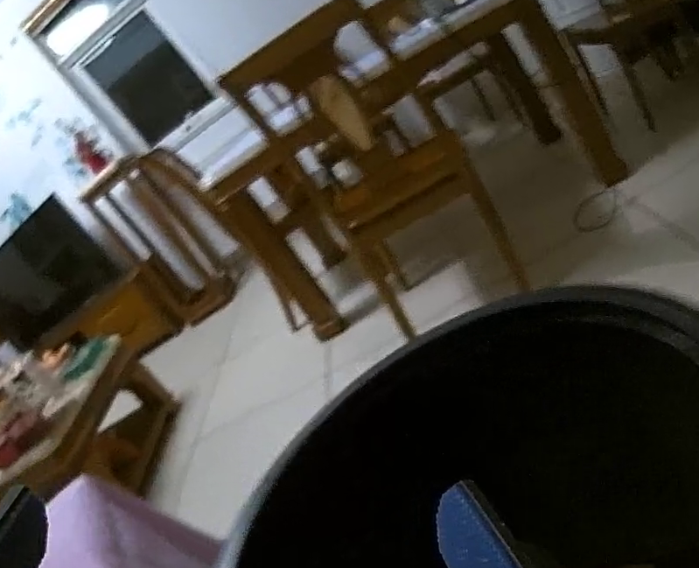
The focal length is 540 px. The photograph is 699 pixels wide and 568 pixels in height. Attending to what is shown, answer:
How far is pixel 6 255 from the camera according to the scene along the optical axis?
339.4cm

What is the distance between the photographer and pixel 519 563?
0.271 ft

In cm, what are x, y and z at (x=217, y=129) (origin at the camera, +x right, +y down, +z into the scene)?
(-85.9, -107.3, 352.4)

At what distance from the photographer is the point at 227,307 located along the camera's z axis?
3246 millimetres

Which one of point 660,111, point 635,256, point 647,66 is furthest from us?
point 647,66

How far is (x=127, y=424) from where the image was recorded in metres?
2.263

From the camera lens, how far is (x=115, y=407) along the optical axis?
8.330 feet

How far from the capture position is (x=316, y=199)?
1.545m

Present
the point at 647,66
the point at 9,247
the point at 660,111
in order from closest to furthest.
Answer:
the point at 660,111, the point at 647,66, the point at 9,247

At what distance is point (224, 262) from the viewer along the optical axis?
3.692 m

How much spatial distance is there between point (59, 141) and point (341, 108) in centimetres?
296.3

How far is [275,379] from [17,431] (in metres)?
1.076

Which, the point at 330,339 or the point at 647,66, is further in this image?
the point at 647,66

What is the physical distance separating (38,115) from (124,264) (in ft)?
4.446

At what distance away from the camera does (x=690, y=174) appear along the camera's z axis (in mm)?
1645

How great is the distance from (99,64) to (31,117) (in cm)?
65.7

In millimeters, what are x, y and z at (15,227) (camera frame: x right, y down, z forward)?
(-2590, -525, 3682)

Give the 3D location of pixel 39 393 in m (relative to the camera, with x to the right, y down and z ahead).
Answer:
(-1.318, 0.451, 2.016)

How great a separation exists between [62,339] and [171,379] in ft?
4.057

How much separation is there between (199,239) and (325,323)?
5.530 ft

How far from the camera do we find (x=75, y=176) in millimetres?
3578

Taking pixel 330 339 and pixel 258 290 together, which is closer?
pixel 330 339

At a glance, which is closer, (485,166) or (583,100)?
(583,100)
